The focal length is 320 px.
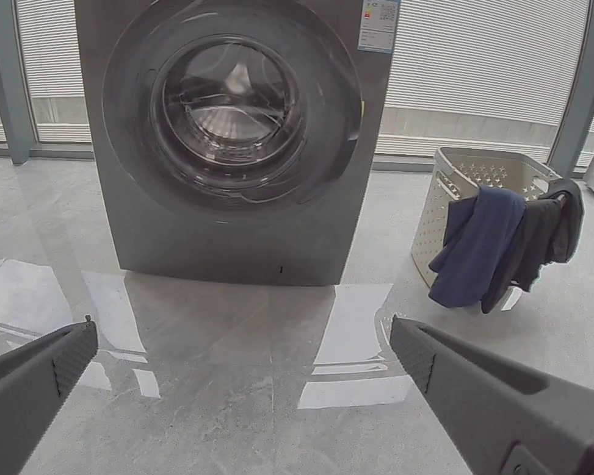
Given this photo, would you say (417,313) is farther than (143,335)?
Yes

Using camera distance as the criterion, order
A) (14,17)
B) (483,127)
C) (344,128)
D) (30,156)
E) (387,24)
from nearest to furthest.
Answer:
1. (387,24)
2. (344,128)
3. (14,17)
4. (30,156)
5. (483,127)

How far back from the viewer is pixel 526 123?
1.531 m

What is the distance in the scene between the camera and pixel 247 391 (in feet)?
2.063

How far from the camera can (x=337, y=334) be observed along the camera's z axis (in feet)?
2.526

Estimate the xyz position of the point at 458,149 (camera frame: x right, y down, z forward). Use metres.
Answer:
(0.474, -0.234, 0.862)

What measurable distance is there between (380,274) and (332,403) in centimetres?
41.9

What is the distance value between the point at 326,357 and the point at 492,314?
49.9 cm

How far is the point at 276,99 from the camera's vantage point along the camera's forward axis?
544mm

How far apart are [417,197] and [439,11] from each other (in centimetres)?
81.6

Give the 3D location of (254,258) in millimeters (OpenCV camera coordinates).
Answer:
(-100, 52, 774)

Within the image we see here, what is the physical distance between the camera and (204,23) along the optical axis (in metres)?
0.433

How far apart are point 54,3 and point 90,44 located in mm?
948

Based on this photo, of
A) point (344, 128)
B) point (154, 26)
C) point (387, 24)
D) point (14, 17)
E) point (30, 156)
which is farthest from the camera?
point (30, 156)

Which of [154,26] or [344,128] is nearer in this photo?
[154,26]

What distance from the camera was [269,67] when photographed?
502 millimetres

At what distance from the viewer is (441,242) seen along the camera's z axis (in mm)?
829

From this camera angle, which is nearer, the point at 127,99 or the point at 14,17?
the point at 127,99

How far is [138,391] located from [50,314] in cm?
31.2

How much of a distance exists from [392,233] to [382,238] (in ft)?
0.187

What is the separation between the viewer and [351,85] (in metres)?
0.530

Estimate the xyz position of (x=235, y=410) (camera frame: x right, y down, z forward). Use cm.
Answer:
(-10.7, 34.2, 59.4)

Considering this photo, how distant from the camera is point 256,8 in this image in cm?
42.7
